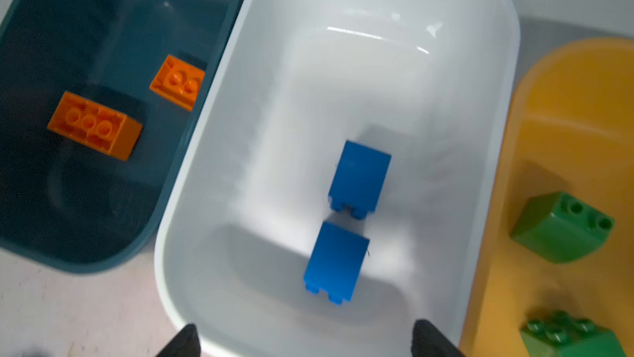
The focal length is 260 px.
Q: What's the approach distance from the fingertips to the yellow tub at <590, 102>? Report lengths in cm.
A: 11.4 centimeters
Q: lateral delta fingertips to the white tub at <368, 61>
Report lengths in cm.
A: right by 5.8 centimeters
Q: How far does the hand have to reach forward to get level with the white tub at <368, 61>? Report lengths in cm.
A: 18.0 centimeters
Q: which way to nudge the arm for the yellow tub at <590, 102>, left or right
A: right
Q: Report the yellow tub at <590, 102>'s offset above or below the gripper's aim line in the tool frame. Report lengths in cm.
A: up by 5.5 centimeters
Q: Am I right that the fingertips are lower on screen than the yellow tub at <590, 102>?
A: yes
